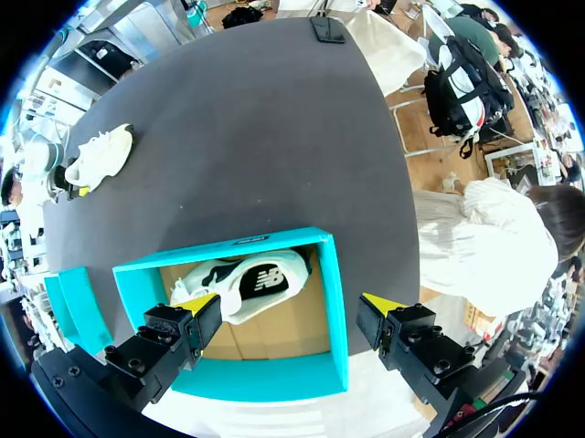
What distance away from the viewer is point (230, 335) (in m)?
0.367

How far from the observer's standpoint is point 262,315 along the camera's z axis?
366mm

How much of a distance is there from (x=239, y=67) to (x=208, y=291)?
1.635ft

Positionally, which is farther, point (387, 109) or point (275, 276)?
point (387, 109)

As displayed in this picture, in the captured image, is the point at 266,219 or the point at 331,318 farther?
the point at 266,219

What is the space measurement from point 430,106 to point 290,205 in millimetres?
1019

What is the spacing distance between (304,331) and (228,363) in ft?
0.685

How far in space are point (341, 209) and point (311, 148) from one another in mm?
134

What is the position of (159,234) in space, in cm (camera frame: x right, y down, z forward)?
(-29.6, 2.6, 36.3)

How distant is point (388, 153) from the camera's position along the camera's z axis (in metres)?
0.361

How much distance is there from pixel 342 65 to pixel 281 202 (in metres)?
0.386

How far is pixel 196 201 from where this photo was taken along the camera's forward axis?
361 millimetres

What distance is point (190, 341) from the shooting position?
6.6 cm

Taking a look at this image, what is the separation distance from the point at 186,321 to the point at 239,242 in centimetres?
23.3

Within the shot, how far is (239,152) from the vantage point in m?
0.359

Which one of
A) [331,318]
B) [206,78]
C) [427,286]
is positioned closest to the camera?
[331,318]

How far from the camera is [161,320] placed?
2.39 inches

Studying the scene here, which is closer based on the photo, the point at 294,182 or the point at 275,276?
the point at 275,276

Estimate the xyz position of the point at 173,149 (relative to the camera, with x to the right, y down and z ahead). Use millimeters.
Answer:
(-266, -168, 356)

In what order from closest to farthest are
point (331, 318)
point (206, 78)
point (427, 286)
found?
point (331, 318) → point (206, 78) → point (427, 286)

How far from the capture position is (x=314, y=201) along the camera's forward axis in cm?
36.4

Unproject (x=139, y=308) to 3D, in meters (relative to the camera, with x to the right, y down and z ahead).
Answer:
(-0.295, 0.167, 0.262)

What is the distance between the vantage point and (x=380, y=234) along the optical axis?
1.206 ft
